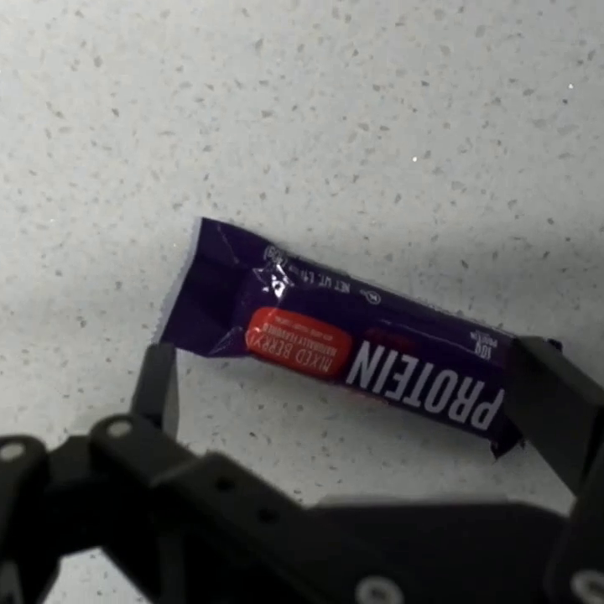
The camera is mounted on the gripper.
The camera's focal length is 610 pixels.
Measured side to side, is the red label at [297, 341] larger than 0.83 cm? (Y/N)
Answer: Y
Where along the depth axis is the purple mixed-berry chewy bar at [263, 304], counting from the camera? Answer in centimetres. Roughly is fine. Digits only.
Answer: 21
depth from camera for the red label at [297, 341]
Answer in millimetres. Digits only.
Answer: 212
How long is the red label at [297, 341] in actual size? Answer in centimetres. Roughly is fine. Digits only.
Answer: 4
